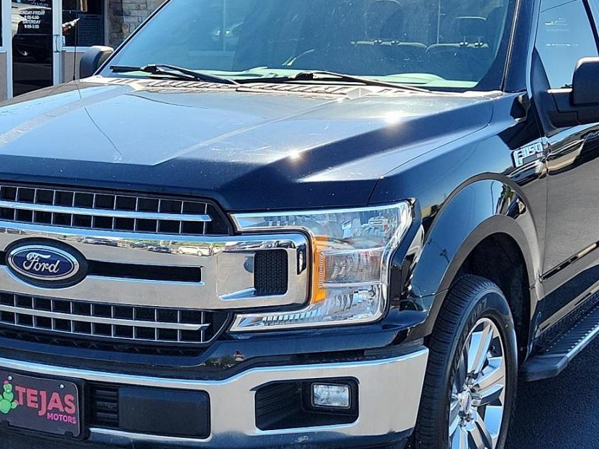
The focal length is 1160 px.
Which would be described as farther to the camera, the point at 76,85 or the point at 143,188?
the point at 76,85

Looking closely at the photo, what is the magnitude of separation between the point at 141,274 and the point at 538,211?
1710 millimetres

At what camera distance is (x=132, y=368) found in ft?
10.9

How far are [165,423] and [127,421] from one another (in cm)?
11

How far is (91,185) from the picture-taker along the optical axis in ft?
11.0

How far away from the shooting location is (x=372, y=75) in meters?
4.59

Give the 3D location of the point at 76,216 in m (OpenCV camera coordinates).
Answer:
(-0.64, -0.02, 3.37)

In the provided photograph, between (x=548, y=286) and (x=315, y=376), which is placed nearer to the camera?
(x=315, y=376)

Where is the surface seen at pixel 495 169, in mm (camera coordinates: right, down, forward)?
(673, -189, 3990)

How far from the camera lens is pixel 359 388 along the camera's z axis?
3280mm

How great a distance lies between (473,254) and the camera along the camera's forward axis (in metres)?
4.07

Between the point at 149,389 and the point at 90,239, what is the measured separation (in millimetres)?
458

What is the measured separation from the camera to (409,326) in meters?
3.37

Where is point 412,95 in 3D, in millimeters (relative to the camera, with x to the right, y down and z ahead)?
(420, -482, 4336)

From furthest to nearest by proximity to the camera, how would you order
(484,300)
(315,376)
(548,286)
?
1. (548,286)
2. (484,300)
3. (315,376)

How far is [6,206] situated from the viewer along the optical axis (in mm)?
3460

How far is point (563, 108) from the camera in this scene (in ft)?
14.8

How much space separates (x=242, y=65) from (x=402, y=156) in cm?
137

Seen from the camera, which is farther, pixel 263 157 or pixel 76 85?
pixel 76 85

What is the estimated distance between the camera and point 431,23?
4.69 m

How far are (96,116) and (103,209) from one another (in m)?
0.70

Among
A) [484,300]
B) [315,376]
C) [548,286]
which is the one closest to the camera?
[315,376]

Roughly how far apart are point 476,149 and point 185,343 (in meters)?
1.24
